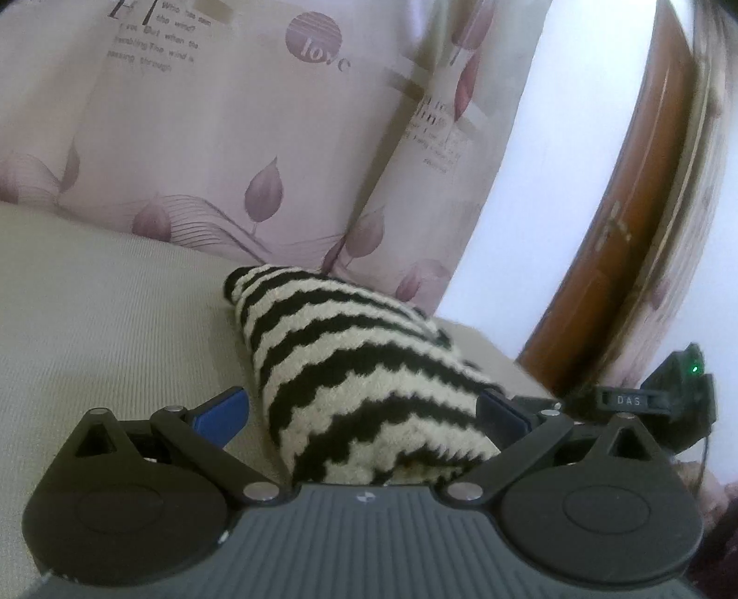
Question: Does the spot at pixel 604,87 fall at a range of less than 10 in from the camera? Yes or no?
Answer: no

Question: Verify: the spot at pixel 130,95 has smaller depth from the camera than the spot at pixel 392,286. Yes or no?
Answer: yes

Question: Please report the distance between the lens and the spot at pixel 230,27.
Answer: 11.5 in

